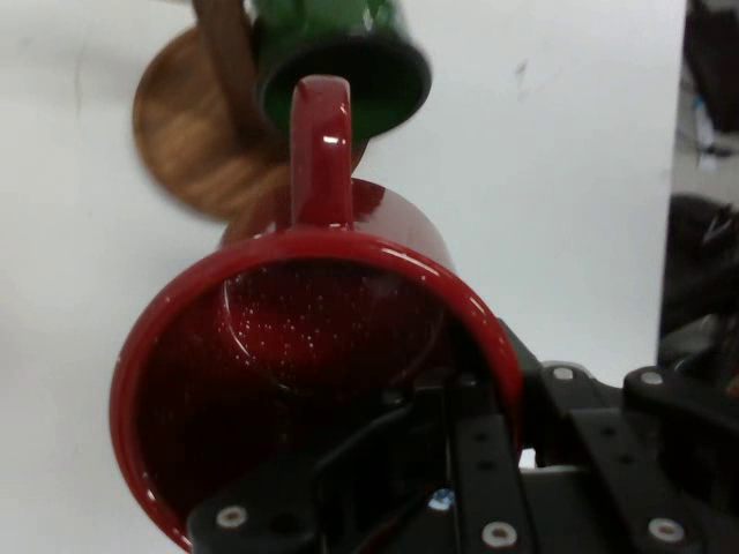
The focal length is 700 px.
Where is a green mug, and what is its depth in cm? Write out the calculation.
Location: (336, 58)
Edge pixels: (258, 74), (431, 74)
Size in the image = 431 - 258 = 173 px
True size ~ 8.4 cm
Distance = focal length * true size / size in the image = 700 * 8.4 / 173 = 34.0 cm
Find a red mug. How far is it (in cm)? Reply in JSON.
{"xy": [312, 347], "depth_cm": 22.4}
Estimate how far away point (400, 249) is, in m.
0.147
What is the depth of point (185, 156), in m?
0.424
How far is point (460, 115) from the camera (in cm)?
46.5
